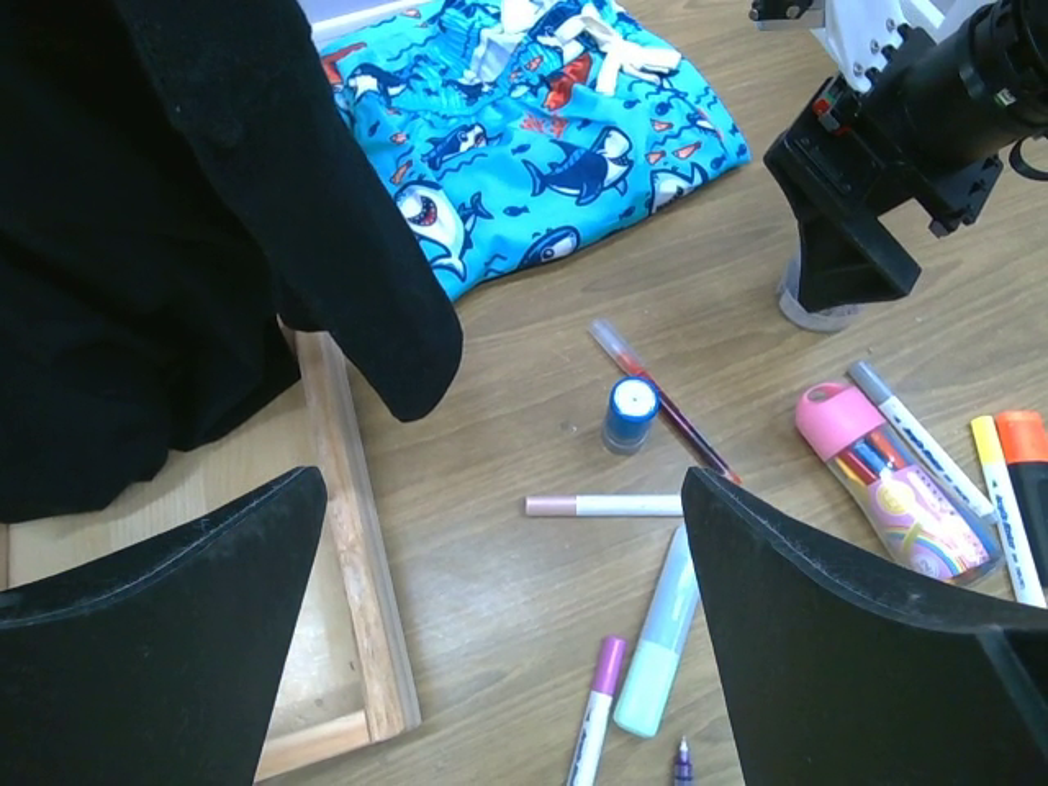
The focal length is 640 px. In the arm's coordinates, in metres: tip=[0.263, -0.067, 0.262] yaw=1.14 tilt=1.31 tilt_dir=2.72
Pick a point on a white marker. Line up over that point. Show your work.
White marker: at (988, 442)
Spot straight below the gripper: (526, 611)
Gap right in the image ~ 0.289 m
Gap up in the image ~ 0.097 m
Image right, in the arm's axes = (cos(yaw), sin(yaw)) = (cos(1.14), sin(1.14)) = (0.418, 0.909)
Image up, in the arm's axes = (-sin(yaw), cos(yaw)) = (-0.909, 0.418)
Move = gap right * image right + gap up * image up = 0.289 * (0.418, 0.909) + 0.097 * (-0.909, 0.418) = (0.033, 0.303) m
Target = tip + move = (0.263, -0.067) + (0.033, 0.303) = (0.296, 0.236) m
Distance to move = sqrt(0.033**2 + 0.303**2) = 0.305 m
Lined up already (within 0.02 m)? 0.305 >= 0.02, so no
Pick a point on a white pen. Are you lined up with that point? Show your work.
White pen: at (944, 467)
Spot straight below the gripper: (526, 611)
Gap right in the image ~ 0.257 m
Gap up in the image ~ 0.081 m
Image right, in the arm's axes = (cos(yaw), sin(yaw)) = (cos(1.14), sin(1.14)) = (0.418, 0.909)
Image up, in the arm's axes = (-sin(yaw), cos(yaw)) = (-0.909, 0.418)
Move = gap right * image right + gap up * image up = 0.257 * (0.418, 0.909) + 0.081 * (-0.909, 0.418) = (0.034, 0.267) m
Target = tip + move = (0.263, -0.067) + (0.034, 0.267) = (0.297, 0.200) m
Distance to move = sqrt(0.034**2 + 0.267**2) = 0.269 m
Lined up (within 0.02 m)? 0.269 >= 0.02, so no
